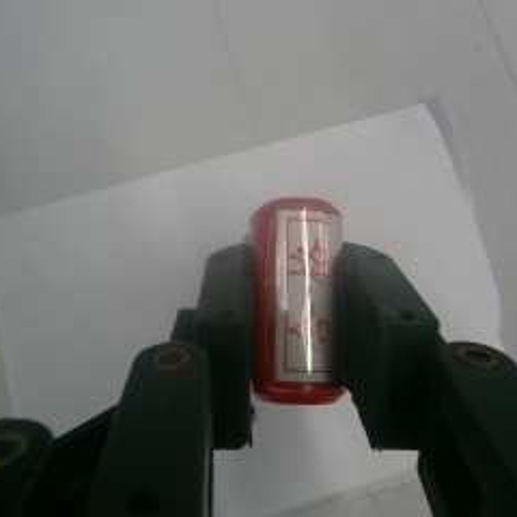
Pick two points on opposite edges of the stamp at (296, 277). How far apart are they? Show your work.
Actual size ≈ 4.2 cm
Edge pixels: (296, 199), (296, 403)
Size in pixels = 403 − 199 = 204 px
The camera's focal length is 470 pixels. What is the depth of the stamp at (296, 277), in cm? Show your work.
Distance = focal length × actual size ÷ size in pixels = 470 × 4.2 ÷ 204 = 9.7 cm
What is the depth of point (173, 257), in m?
0.143
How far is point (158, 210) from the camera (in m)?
0.146
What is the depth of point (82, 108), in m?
0.151
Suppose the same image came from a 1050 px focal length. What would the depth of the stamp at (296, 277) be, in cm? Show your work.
Distance = focal length × actual size ÷ size in pixels = 1050 × 4.2 ÷ 204 = 21.6 cm
